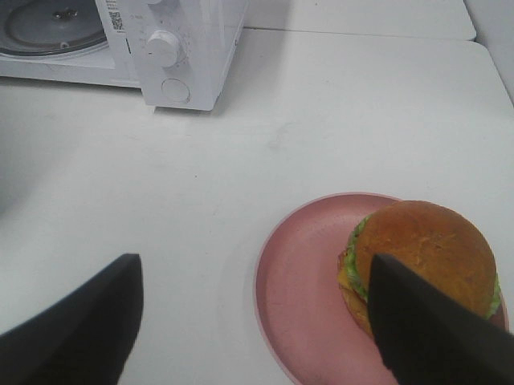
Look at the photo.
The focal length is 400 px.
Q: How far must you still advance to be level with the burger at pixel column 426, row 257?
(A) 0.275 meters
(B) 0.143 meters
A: B
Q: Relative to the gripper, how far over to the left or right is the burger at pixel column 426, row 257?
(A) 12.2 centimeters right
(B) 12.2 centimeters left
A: A
